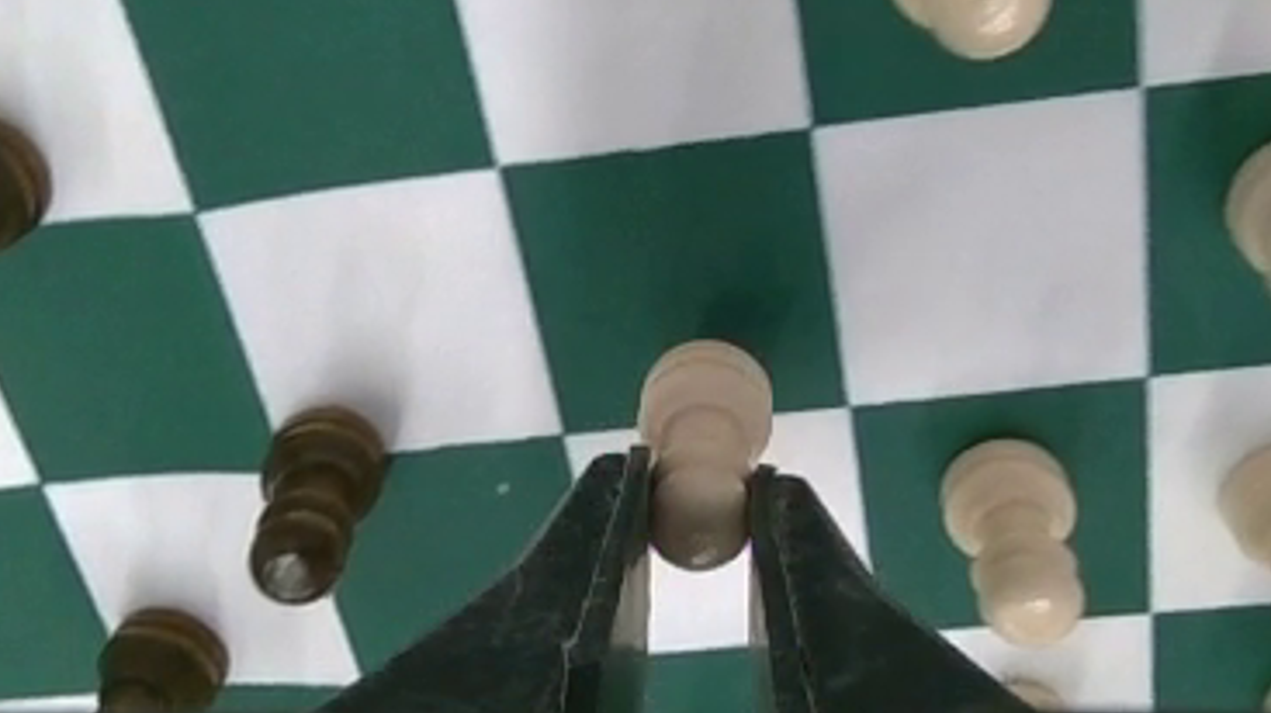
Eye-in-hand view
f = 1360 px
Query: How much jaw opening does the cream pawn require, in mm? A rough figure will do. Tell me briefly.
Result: 13 mm or so.
